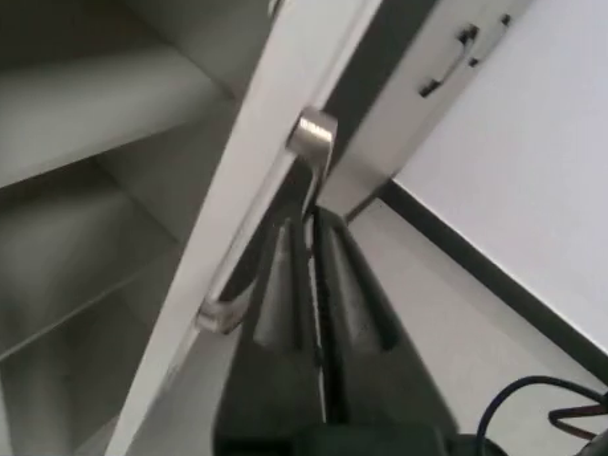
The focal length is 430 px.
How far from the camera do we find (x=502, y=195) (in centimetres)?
117.6

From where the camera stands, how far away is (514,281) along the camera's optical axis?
49.83 inches

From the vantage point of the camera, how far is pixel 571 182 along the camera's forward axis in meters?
1.089

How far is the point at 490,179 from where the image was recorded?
1170mm

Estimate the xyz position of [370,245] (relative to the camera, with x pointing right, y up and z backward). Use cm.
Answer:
(17.7, -5.0, -119.8)

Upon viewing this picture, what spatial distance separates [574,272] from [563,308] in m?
0.101

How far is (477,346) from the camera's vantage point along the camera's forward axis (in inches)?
44.63

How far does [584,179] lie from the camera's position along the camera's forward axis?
107.4 centimetres

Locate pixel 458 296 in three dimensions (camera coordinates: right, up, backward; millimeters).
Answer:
(442, -197, -1269)

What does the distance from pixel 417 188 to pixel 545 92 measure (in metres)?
0.387

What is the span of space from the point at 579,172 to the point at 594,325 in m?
0.393

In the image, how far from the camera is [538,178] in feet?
3.669

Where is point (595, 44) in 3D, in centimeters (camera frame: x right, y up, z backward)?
(61.0, 38.6, -95.2)

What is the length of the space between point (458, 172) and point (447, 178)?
3.5 cm

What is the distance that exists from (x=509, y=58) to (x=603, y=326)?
27.94 inches

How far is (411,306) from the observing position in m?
1.145

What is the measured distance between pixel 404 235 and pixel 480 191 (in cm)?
24.0

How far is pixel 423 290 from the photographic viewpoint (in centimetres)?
120.7
